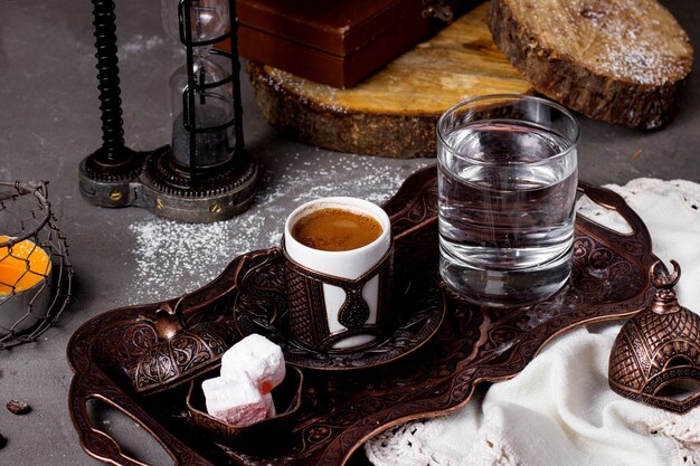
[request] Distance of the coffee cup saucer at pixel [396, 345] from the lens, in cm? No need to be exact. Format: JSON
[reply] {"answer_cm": 85}
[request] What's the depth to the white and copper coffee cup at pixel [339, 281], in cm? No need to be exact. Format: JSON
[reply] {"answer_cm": 83}
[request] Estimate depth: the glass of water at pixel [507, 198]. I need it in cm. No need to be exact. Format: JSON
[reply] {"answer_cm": 87}
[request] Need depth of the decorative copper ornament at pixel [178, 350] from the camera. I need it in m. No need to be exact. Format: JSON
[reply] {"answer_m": 0.82}
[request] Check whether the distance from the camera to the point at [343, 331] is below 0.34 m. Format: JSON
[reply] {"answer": false}
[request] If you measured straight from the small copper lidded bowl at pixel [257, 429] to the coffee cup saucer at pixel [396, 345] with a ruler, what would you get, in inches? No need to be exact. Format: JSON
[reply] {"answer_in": 4}
